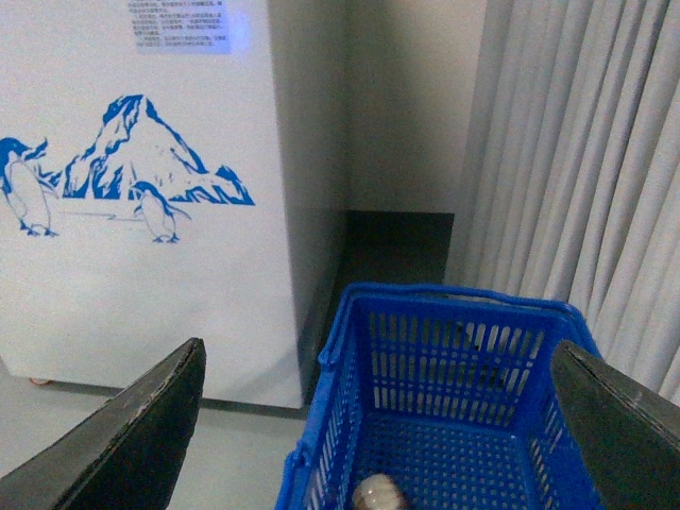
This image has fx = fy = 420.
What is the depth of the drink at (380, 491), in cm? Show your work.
Physical size ≈ 6.5 cm
Opposite edges: (354, 491), (401, 491)
Size in pixels = 401 − 354 = 47 px
Depth = focal length × physical size / size in pixels = 420 × 6.5 / 47 = 58.1 cm
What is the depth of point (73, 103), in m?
0.435
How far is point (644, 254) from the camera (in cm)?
42.2
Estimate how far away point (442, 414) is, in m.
0.710
